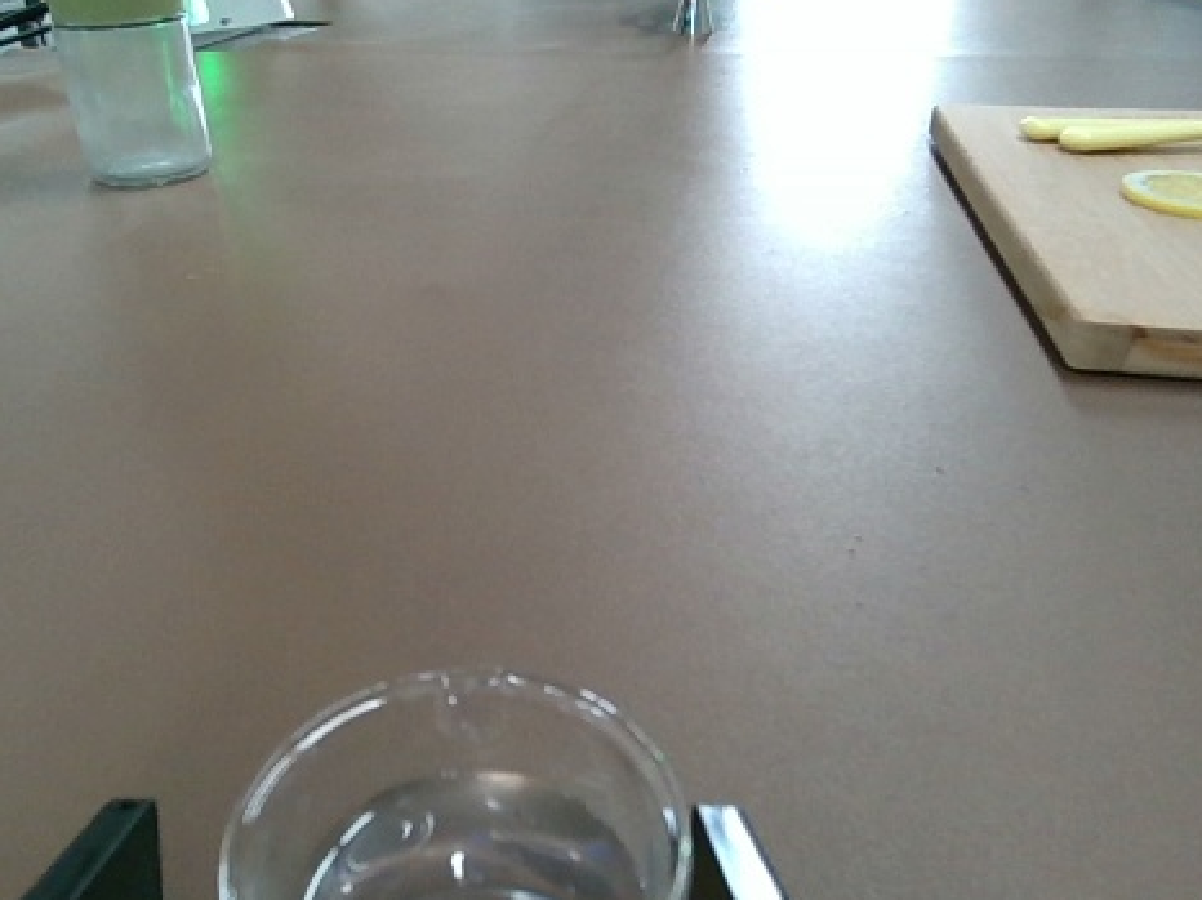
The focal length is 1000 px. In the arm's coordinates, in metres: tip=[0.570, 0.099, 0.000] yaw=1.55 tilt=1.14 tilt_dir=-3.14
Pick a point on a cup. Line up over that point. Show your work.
Cup: pixel (455, 862)
Going straight down, the gripper lands at: (433, 832)
Error right in the image ≈ 0.004 m
Error up in the image ≈ -0.012 m
Image right, in the arm's axes = (cos(yaw), sin(yaw)) = (cos(1.55), sin(1.55)) = (0.021, 1.000)
Image up, in the arm's axes = (-sin(yaw), cos(yaw)) = (-1.000, 0.021)
Move = error right * image right + error up * image up = 0.004 * (0.021, 1.000) + (-0.012) * (-1.000, 0.021) = (0.012, 0.004) m
New position = tip + move = (0.570, 0.099) + (0.012, 0.004) = (0.582, 0.103) m
Distance to move = sqrt(0.012^2 + 0.004^2) = 0.013 m
Lined up before the move (within 0.02 m)? 0.013 < 0.02, so yes
